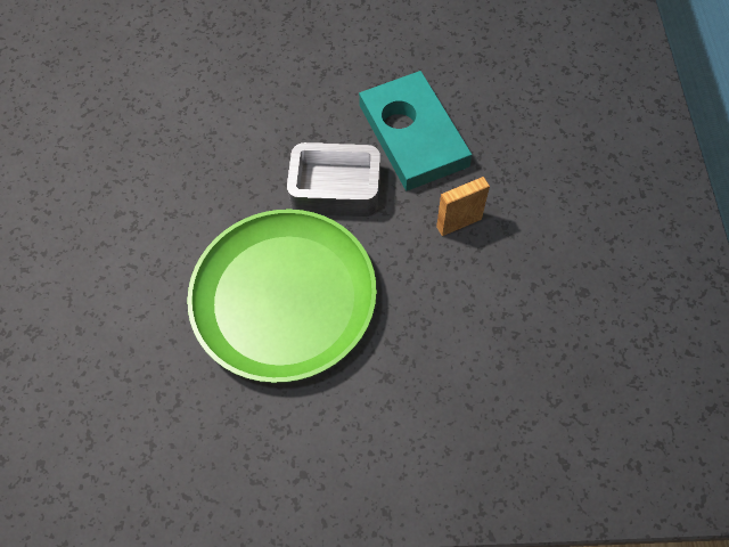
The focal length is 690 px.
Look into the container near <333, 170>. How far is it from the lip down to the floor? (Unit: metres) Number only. 0.02
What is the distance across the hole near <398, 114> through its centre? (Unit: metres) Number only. 0.03
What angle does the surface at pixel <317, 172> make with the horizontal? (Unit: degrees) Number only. 0
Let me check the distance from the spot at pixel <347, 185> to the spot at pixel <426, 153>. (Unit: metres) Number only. 0.08
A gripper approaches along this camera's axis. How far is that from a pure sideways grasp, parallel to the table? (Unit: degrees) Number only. 64
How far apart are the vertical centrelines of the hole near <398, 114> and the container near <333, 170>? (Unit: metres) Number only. 0.10
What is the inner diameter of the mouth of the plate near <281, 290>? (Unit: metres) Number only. 0.16
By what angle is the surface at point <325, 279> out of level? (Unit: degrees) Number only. 0
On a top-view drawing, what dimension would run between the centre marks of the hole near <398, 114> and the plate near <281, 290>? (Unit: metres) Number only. 0.22
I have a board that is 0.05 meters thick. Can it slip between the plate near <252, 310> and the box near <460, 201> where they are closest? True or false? True.
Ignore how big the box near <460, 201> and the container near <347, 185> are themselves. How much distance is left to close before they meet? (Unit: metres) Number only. 0.06
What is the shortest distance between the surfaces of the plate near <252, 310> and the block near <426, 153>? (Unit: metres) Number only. 0.08
